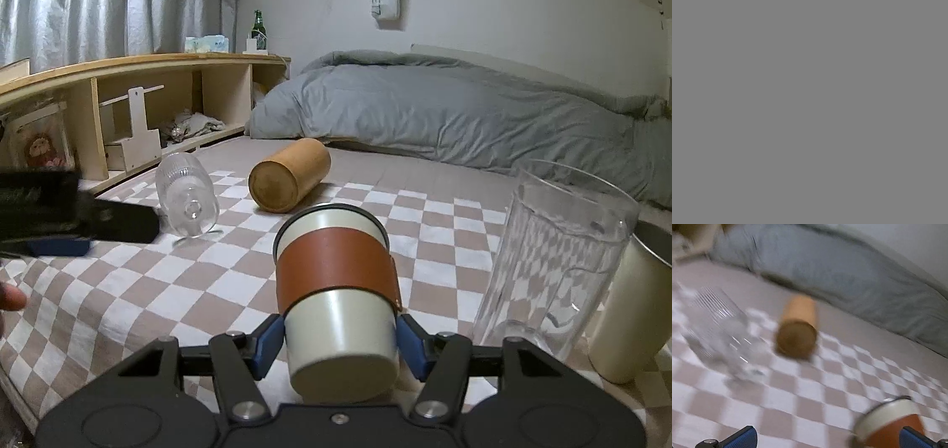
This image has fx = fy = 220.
The checkered cloth at 684,412 is how far from the wooden cup at 797,331 in millimetres?
Answer: 202 mm
Which is farther away in this picture, the wooden cup at 797,331 or the checkered cloth at 684,412?
Answer: the wooden cup
Which has the larger depth value, point 906,389 or point 931,234?
Answer: point 931,234
Nearer to camera: point 928,234, or point 801,264?
Answer: point 801,264
What depth would a depth sensor at the camera report for point 775,272 in millimetres?
Answer: 924 mm
